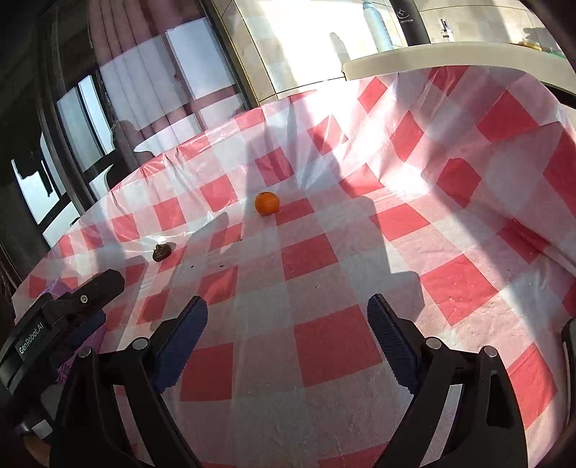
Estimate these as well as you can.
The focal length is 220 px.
From this vantage point, how far off is the spot at 278,205 (inches)? Digits only.
13.8
How much distance separates the camera from the spot at 374,327 (inches)? Digits only.
3.9
Which one is deeper in the image, the spot at 374,80 or the spot at 376,404?
spot at 374,80
Which lies at a shorter distance from the camera: the spot at 145,253 or the spot at 349,200?
spot at 349,200
Distance of the spot at 409,138 from the lens (inches)? Digits only.
9.3
Find the distance between the spot at 374,80 and the spot at 145,253. Use inches. Digits only.
20.9
In three-dimensional space, how far apart are the spot at 409,138 and the spot at 278,205 (inches)? Digits only.
8.7
